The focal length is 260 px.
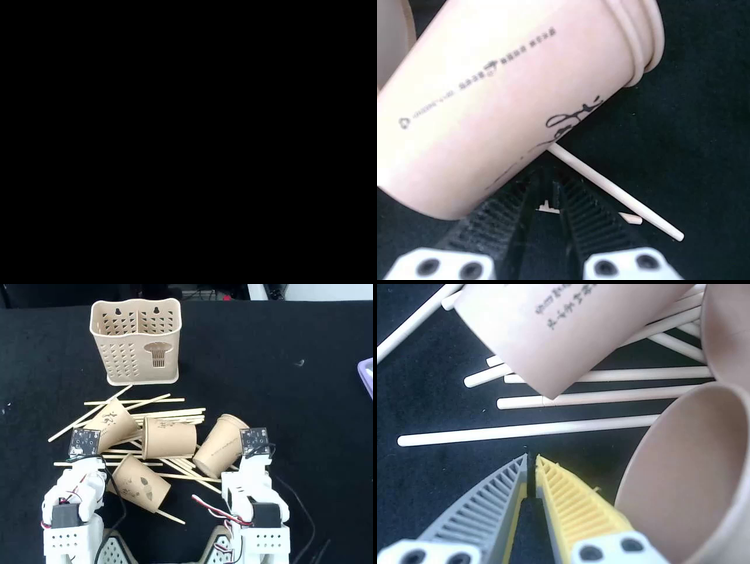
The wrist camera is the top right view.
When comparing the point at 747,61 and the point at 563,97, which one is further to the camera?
the point at 747,61

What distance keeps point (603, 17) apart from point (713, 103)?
84mm

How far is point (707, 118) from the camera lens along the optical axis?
0.14 metres

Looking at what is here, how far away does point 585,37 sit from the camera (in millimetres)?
90

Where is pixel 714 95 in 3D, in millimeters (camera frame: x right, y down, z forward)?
(80, -21, 137)

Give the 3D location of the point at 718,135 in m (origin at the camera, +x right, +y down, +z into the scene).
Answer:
(0.082, 0.000, 0.137)

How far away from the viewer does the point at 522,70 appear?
0.285ft

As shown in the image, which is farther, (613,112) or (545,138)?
(613,112)

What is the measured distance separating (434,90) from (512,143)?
31mm

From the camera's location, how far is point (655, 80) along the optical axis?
0.453 feet

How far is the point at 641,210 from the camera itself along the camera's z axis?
135 mm

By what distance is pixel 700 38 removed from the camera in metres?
0.14

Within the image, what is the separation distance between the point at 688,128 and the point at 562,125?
0.07 meters

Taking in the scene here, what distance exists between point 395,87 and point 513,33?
48 mm

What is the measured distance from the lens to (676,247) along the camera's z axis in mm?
137

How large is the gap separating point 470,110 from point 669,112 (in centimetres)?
10.0

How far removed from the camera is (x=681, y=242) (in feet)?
0.45

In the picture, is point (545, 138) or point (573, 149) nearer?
point (545, 138)

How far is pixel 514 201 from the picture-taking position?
101mm

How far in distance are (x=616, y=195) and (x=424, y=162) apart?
89 millimetres

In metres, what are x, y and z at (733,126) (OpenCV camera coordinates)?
(0.089, -0.005, 0.137)
